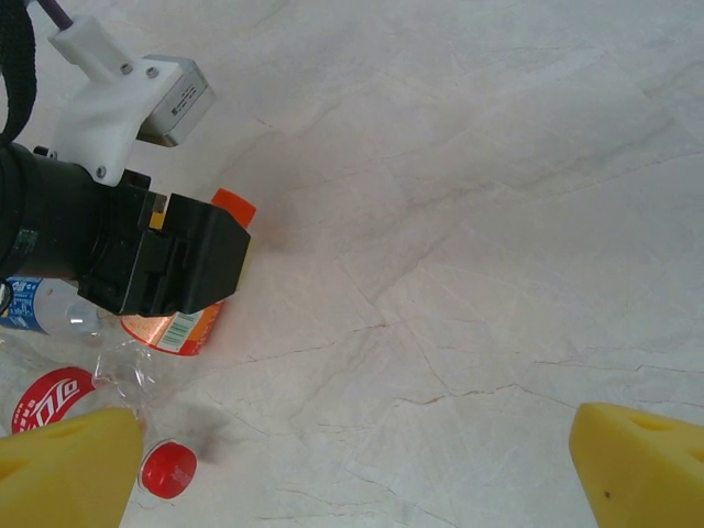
Looking at the spot at (615, 301) and the spot at (497, 155), the one further back is the spot at (497, 155).
The orange-labelled bottle near (172, 328) lies at roughly 28 centimeters from the camera.
From the look of it, the spot at (278, 485) is 27 centimeters from the camera.
